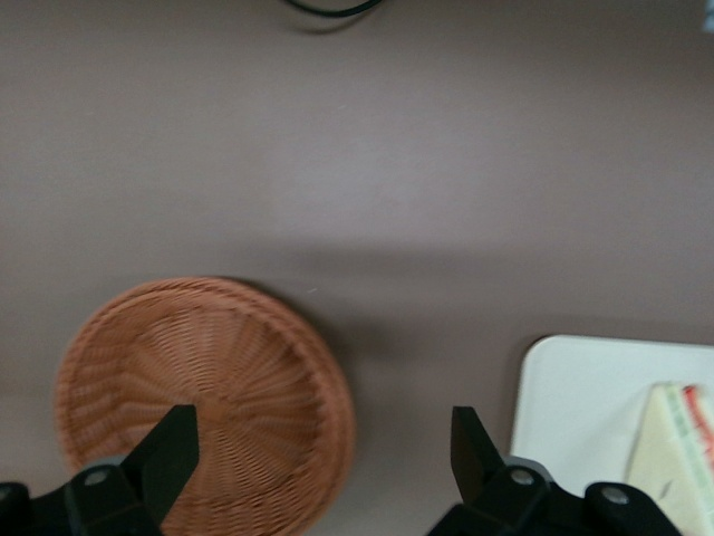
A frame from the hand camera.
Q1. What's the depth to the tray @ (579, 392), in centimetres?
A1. 45.1

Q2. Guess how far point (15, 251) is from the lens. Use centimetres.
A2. 45.4

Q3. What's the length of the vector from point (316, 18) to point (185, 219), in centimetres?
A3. 23.3

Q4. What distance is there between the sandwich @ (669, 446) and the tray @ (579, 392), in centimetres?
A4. 8.8

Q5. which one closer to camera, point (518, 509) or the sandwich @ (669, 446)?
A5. point (518, 509)

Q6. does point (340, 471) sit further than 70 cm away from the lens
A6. No.

